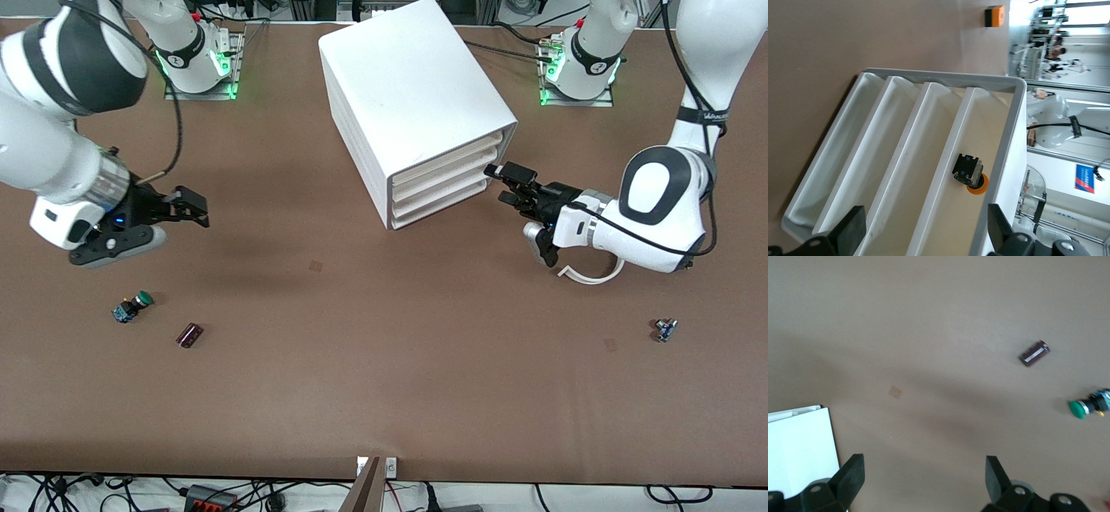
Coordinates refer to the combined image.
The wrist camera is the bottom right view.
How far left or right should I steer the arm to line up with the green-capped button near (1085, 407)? Probably 29.3 cm right.
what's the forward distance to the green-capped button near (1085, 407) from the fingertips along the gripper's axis About 23.0 cm.
